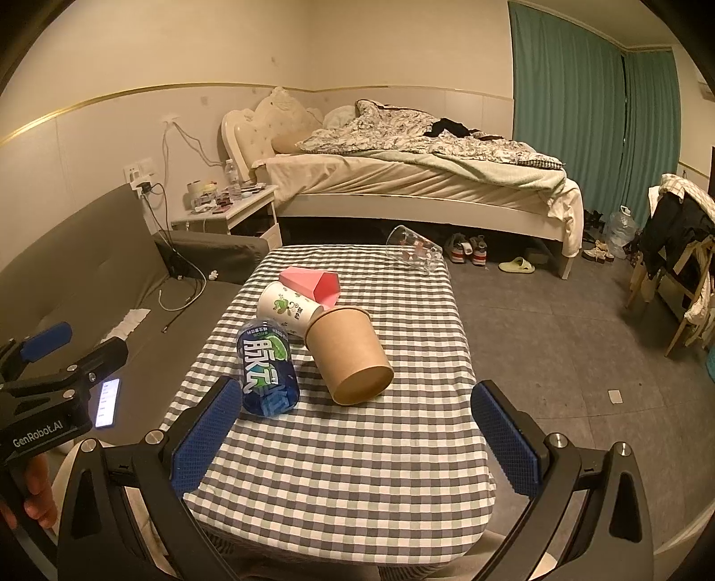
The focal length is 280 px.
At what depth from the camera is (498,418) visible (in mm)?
83

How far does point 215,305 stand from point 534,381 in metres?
1.17

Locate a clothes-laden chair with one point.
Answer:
(679, 250)

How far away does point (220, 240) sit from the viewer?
2.925 feet

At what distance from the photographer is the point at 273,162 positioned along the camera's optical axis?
4.701ft

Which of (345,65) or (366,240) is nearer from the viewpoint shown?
(366,240)

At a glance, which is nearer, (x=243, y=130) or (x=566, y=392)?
(x=566, y=392)

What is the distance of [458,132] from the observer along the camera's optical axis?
1.64m

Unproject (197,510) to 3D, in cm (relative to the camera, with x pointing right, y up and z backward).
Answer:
(-17.0, -22.3, -19.0)

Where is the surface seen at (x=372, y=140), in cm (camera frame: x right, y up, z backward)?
(8.5, 91.8, -139.2)

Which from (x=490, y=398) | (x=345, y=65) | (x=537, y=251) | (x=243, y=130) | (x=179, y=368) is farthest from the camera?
(x=345, y=65)

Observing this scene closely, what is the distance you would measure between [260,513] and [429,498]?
16.8 cm

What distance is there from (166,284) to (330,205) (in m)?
0.96

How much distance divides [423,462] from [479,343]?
0.91 metres

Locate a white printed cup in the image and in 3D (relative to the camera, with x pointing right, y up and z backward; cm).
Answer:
(286, 309), at (-9.8, -1.2, -37.2)

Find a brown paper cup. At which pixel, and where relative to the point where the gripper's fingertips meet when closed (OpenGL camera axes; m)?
[351, 355], offset (-0.008, -0.021, -0.151)

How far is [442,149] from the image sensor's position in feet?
4.19

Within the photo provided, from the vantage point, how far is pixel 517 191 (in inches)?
46.88

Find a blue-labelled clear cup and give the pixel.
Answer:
(268, 373)

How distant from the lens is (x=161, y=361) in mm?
617

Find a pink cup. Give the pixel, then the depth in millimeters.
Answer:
[315, 282], 412 millimeters

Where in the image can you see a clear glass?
(415, 253)

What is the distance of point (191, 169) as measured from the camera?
3.815 ft
